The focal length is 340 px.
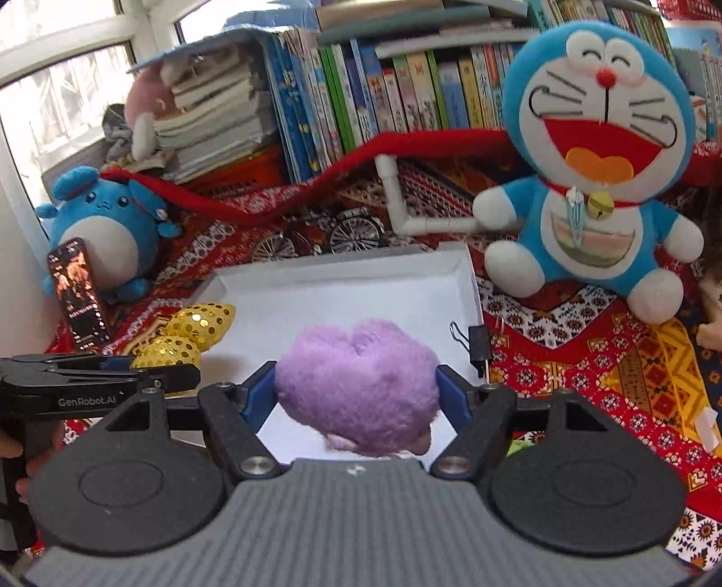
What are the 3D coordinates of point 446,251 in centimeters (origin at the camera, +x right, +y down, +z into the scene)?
(8.9, -3.7, 32.5)

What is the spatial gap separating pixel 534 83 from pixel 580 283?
0.633 feet

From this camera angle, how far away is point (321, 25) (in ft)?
1.099

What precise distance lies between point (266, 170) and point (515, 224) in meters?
0.320

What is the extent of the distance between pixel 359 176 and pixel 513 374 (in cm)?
31.7

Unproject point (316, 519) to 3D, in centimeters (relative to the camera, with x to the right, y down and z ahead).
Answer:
(-0.6, 3.6, 4.3)

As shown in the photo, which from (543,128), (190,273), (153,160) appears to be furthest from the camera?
(190,273)

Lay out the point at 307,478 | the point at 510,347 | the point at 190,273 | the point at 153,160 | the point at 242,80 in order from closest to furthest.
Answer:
1. the point at 307,478
2. the point at 510,347
3. the point at 242,80
4. the point at 153,160
5. the point at 190,273

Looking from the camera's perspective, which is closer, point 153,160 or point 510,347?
point 510,347

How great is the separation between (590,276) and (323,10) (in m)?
0.444

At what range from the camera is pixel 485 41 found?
290mm

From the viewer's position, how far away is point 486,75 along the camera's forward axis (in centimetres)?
32.9

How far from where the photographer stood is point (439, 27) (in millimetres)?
303

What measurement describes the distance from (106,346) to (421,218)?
467 mm

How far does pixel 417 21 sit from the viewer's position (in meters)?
0.302

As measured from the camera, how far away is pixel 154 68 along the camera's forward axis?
368mm

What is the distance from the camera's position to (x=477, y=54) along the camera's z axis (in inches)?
12.39

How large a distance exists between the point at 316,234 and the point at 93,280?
338mm

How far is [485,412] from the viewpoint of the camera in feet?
0.259

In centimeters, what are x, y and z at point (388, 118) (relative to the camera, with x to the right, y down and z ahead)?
(3.9, -21.7, 39.1)

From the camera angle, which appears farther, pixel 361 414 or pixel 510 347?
pixel 510 347

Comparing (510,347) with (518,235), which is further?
(518,235)

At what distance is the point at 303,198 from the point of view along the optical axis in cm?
42.6
